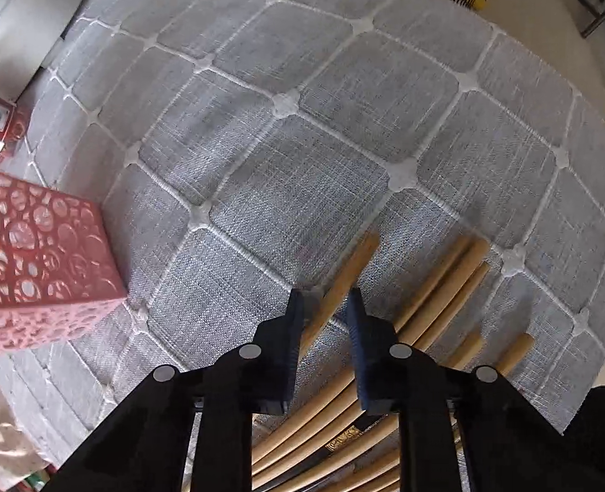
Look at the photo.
Depth to the spot at (x=280, y=34), please. Use centimetres. A rough figure will do. Just the number. 14
How far is the spot at (x=467, y=280) from where the picture was taken? Use centimetres. A rough figure will do. Just the number. 11
depth of the grey cloth at (x=327, y=123)
Use centimetres. A rough figure will do. Just the number. 13
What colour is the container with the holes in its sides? Pink
So how far away from us is the spot at (x=283, y=80) in this picture? Use centimetres. A rough figure will do. Just the number. 13
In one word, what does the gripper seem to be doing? Grasping
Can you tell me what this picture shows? A black two-fingered gripper is over a bunch of thin wooden sticks on a grey patterned cloth, with a pink perforated container off to the left.
